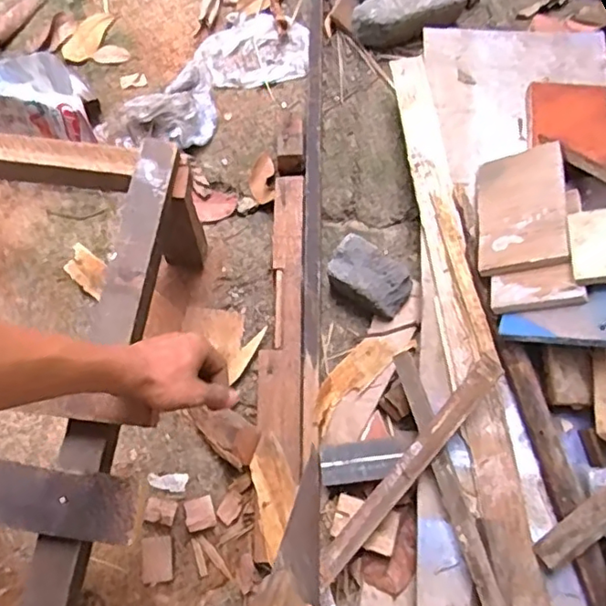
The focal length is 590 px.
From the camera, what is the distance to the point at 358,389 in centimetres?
86.8

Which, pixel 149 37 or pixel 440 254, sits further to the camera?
pixel 149 37

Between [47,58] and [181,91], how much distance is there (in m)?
0.221

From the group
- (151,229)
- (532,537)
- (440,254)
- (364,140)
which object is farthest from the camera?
(364,140)

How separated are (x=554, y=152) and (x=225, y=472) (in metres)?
0.635

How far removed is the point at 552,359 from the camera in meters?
0.801

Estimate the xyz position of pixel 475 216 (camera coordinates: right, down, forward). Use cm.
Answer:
(24.2, -12.2, 85.8)

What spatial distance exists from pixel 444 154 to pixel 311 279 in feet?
0.916

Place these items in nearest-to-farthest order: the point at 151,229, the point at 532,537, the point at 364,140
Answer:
the point at 151,229 → the point at 532,537 → the point at 364,140

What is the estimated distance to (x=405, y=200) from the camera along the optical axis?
97.3 cm

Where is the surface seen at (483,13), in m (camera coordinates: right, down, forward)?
(0.312, -0.507, 1.062)

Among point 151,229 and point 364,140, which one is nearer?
point 151,229

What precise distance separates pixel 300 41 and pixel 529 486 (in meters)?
0.797

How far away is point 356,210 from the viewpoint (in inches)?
38.13

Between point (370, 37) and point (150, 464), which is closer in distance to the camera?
point (150, 464)

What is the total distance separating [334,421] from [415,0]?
2.271 ft

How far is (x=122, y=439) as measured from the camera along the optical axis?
33.24 inches

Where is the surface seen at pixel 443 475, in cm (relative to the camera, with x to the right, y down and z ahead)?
(17.7, 22.0, 77.0)

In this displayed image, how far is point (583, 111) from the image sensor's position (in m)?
0.900

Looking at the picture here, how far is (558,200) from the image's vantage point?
0.797 metres

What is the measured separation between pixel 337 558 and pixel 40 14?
1.039 metres

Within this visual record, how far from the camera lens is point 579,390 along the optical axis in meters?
0.781

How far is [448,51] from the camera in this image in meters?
0.971
